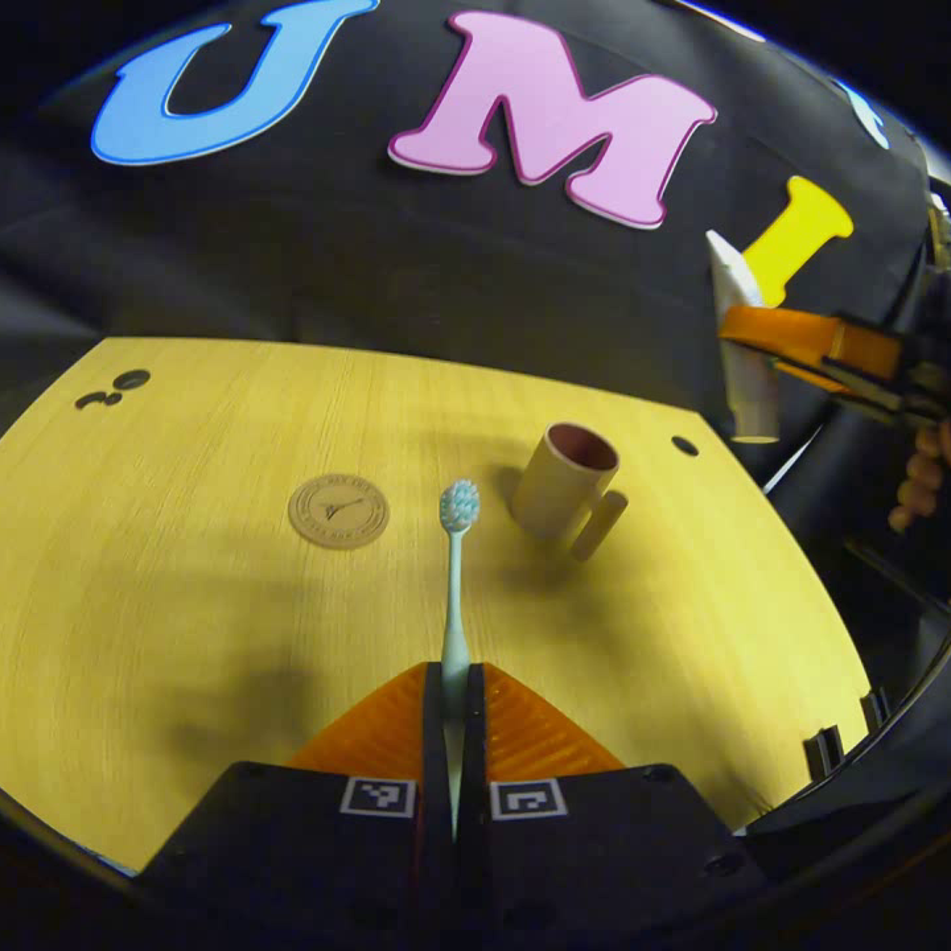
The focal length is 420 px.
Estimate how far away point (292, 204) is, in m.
0.367
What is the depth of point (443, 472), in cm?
46.6
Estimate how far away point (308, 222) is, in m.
0.396
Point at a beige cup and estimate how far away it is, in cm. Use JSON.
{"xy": [562, 484], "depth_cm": 37.5}
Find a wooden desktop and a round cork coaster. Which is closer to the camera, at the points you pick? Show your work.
Wooden desktop: pixel (144, 595), depth ≈ 24.8 cm
Round cork coaster: pixel (338, 510), depth ≈ 37.9 cm
Comparison: 24.8 < 37.9
Closer to the camera: wooden desktop
